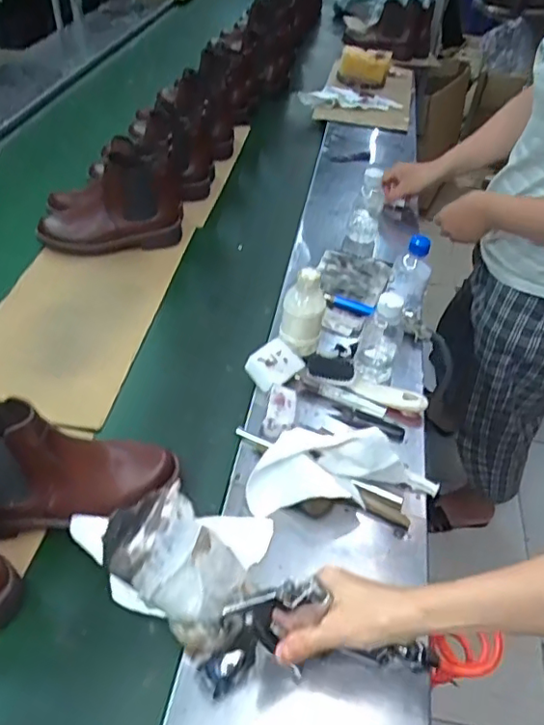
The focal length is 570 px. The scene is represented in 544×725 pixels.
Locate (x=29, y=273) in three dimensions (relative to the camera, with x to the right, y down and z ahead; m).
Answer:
(-0.417, -0.153, 0.983)

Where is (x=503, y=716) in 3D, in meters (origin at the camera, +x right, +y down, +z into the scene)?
(0.490, 0.749, 1.208)

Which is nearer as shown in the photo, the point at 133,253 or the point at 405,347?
the point at 405,347

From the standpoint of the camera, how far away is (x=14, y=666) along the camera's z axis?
1.820ft

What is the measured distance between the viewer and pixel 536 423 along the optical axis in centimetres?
121.6

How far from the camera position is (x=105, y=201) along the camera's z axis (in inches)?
39.97

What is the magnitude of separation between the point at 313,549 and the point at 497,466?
82.1cm

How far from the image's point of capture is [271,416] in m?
0.714

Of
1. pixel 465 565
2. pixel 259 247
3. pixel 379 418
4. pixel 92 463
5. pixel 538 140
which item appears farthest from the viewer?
pixel 465 565

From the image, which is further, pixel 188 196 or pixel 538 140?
pixel 188 196

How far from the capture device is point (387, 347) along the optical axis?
80.8cm

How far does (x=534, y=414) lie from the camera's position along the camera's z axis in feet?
3.841

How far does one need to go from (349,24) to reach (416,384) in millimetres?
2330

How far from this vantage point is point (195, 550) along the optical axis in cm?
50.0

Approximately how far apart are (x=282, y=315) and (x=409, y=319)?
0.694ft

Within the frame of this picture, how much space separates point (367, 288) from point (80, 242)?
1.736 feet

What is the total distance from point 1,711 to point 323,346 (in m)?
0.595

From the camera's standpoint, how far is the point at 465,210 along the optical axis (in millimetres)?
892

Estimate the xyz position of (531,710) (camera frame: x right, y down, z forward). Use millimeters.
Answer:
(552, 739, 1214)

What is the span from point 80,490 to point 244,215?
2.405 ft

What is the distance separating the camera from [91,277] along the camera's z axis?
101.1 cm

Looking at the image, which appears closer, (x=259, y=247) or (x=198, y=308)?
(x=198, y=308)

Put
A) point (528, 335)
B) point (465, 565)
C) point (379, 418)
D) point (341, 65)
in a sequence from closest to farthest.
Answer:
point (379, 418), point (528, 335), point (465, 565), point (341, 65)
